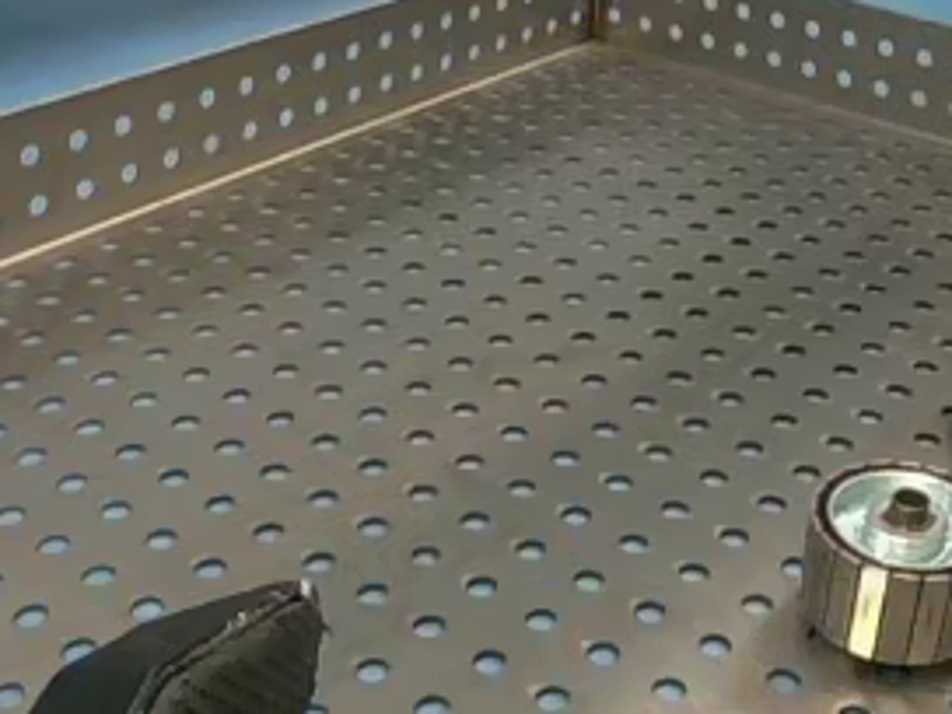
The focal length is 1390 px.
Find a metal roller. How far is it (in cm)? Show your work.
Location: (904, 544)
Endpoints: (874, 663), (924, 466)
Size in pixels = √((924 - 874)² + (663 - 466)²) = 203 px
True size ≈ 3.9 cm
Depth = focal length × true size / size in pixels = 1390 × 3.9 / 203 = 26.7 cm
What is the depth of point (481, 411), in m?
0.32
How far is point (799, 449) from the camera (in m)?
0.31
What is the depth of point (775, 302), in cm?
37.0
